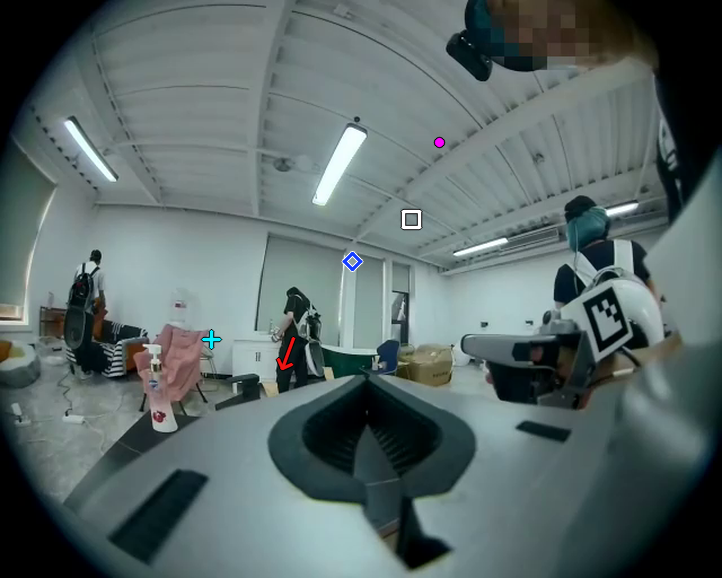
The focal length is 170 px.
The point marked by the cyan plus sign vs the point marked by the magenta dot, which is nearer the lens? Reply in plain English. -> The point marked by the magenta dot, it seems.
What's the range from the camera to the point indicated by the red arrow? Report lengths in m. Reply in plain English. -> Its depth is about 1.9 m.
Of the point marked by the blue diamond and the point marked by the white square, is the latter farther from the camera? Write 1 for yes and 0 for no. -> 0
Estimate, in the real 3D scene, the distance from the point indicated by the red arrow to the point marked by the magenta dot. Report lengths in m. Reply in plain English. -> My estimate is 3.1 m.
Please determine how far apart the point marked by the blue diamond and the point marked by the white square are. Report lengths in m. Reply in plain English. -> Roughly 1.4 m in a straight line.
